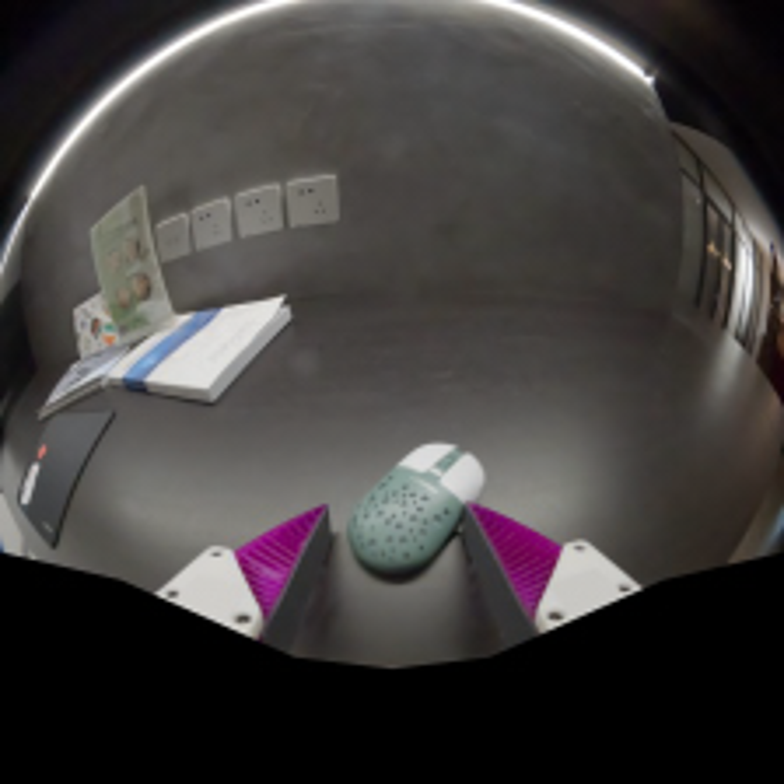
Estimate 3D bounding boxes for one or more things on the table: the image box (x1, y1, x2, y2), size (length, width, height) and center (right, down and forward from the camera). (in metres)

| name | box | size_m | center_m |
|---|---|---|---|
| green and white computer mouse | [346, 444, 483, 574] | [0.094, 0.050, 0.041] | [0.017, 0.075, 0.179] |

